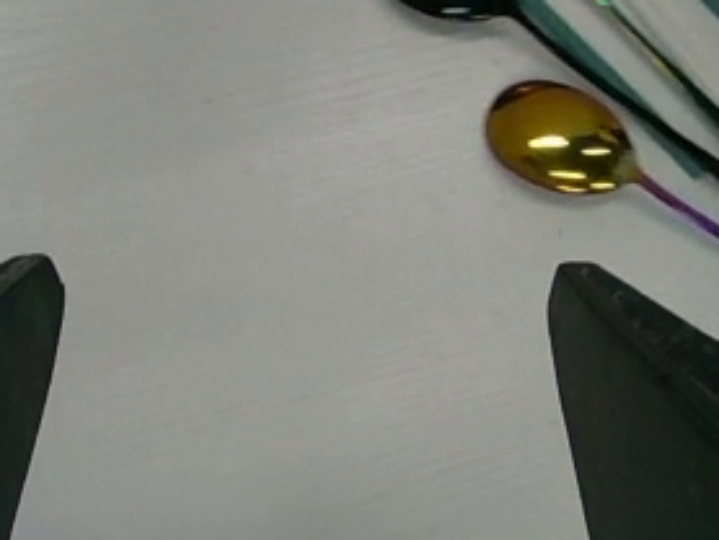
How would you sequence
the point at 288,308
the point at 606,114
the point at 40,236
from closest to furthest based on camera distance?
the point at 40,236
the point at 288,308
the point at 606,114

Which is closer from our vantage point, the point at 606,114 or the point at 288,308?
the point at 288,308

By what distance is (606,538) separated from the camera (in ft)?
0.41

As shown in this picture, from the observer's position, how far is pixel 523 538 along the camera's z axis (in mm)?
364

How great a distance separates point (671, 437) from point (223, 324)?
0.24 meters

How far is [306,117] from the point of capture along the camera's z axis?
13.27 inches

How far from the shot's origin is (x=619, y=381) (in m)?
0.12

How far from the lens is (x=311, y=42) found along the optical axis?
33.8 cm

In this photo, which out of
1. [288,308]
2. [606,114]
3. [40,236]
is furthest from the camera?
[606,114]

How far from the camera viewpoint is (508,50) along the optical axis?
0.36 meters

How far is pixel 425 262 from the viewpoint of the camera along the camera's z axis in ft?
1.15

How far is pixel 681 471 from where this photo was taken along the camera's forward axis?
0.10 metres

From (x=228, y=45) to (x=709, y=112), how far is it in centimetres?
18.7

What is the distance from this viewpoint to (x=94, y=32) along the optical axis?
0.31 metres

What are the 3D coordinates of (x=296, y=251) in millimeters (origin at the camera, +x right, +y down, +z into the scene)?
(-21, -7, 336)

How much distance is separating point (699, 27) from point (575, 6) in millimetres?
56

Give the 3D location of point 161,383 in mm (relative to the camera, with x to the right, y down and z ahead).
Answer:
(-62, 35, 322)

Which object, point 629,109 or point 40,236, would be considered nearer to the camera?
point 40,236

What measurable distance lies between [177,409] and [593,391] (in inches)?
8.51

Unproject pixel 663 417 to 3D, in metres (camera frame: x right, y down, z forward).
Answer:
(0.029, 0.014, 0.100)

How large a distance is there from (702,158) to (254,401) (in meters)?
0.19

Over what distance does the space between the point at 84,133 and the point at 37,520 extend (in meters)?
0.12

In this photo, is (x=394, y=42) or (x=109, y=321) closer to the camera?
(x=109, y=321)
